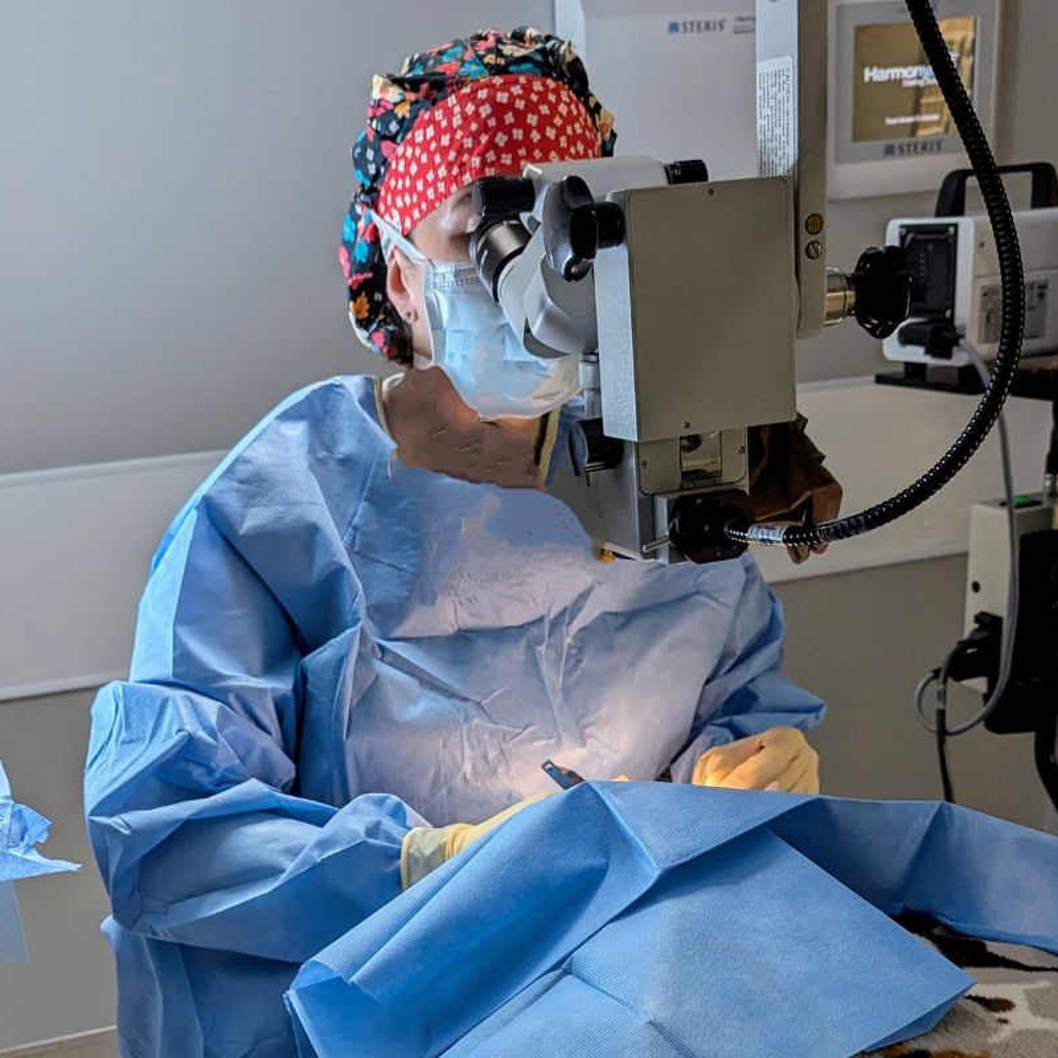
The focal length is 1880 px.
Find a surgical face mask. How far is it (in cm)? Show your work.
Location: (483, 343)
Endpoints: (374, 214), (545, 413)
Size in the image = sqrt((545 - 374)^2 + (413 - 214)^2) = 262 px
True size: about 23.2 cm
Distance = focal length * true size / size in the image = 1880 * 23.2 / 262 = 166.5 cm
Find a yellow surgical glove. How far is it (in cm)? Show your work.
Location: (448, 843)
Endpoints: (401, 866), (553, 790)
Size in the image = sqrt((553 - 401)^2 + (866 - 790)^2) = 170 px
True size: about 14.4 cm
Distance = focal length * true size / size in the image = 1880 * 14.4 / 170 = 159.2 cm
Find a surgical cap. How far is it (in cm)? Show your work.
Location: (456, 146)
Endpoints: (345, 283), (558, 39)
Size in the image = sqrt((558 - 345)^2 + (283 - 39)^2) = 324 px
True size: about 31.3 cm
Distance = focal length * true size / size in the image = 1880 * 31.3 / 324 = 181.6 cm
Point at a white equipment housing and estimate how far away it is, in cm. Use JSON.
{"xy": [979, 281], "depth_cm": 199.3}
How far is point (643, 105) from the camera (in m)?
2.458
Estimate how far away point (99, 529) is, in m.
2.366
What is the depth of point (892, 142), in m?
2.582
